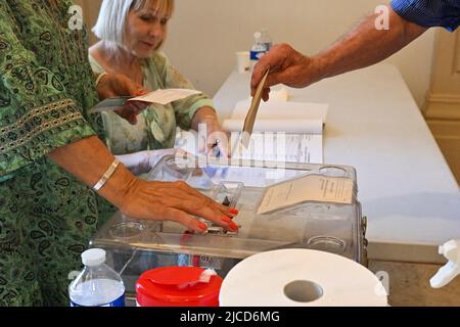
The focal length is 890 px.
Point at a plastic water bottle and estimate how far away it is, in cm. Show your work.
Pixel: (96, 283)
Opposite edges: (88, 249), (102, 306)
Apparent size = sqrt((102 - 88)**2 + (306 - 249)**2) = 59 px
Actual size ~ 8.1 cm
Depth = focal length * actual size / apparent size = 890 * 8.1 / 59 = 122.2 cm
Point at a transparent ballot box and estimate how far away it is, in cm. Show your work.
Pixel: (253, 226)
Opposite edges: (91, 242), (359, 205)
Apparent size = sqrt((359 - 91)**2 + (242 - 205)**2) = 271 px
Actual size ~ 41.6 cm
Depth = focal length * actual size / apparent size = 890 * 41.6 / 271 = 136.6 cm
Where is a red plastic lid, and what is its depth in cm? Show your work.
Pixel: (177, 287)
Opposite edges: (136, 287), (220, 288)
Apparent size = sqrt((220 - 136)**2 + (288 - 287)**2) = 84 px
Actual size ~ 11.1 cm
Depth = focal length * actual size / apparent size = 890 * 11.1 / 84 = 117.6 cm
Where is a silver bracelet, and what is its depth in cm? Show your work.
Pixel: (106, 175)
Opposite edges: (95, 190), (118, 159)
Apparent size = sqrt((118 - 95)**2 + (190 - 159)**2) = 39 px
Actual size ~ 5.8 cm
Depth = focal length * actual size / apparent size = 890 * 5.8 / 39 = 132.4 cm
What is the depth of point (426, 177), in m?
1.96
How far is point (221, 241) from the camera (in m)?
1.33
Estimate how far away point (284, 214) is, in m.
1.42
